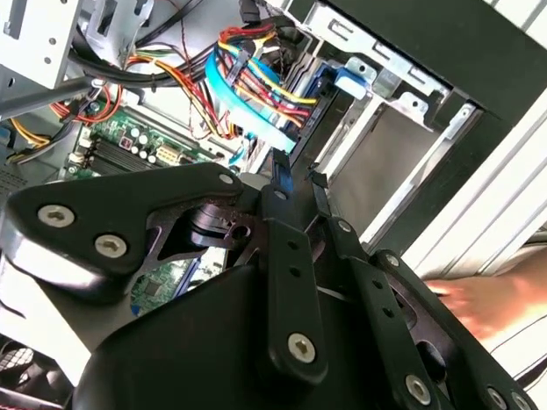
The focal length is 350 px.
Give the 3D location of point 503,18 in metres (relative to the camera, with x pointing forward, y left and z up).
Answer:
(0.160, -0.107, 0.087)

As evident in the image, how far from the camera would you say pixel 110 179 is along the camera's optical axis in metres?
0.085

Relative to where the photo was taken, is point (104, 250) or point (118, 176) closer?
point (104, 250)

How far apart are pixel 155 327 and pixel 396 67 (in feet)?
0.544

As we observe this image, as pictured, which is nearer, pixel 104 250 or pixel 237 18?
pixel 104 250

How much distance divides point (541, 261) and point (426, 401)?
480mm

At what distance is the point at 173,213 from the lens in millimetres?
92

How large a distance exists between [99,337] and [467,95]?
0.190 meters

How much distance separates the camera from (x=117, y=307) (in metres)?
0.069

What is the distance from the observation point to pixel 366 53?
170 millimetres

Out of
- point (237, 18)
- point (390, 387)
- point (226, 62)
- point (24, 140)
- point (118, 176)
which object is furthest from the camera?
point (24, 140)

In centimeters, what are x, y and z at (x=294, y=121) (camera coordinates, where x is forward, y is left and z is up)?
(19.3, -1.2, 4.6)

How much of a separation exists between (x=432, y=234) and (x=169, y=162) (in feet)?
1.033

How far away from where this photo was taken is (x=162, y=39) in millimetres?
316

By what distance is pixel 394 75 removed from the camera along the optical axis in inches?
7.48

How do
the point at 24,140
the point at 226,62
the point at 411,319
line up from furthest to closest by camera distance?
the point at 24,140 → the point at 226,62 → the point at 411,319

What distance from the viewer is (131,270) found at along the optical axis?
2.60 inches

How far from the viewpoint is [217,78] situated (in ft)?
0.551

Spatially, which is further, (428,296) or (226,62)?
(226,62)

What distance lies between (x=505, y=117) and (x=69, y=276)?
0.205 meters

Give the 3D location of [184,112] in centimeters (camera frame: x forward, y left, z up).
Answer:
(34.4, 8.8, 9.2)

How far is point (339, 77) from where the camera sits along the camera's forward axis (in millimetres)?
182

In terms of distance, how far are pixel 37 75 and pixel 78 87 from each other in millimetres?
116
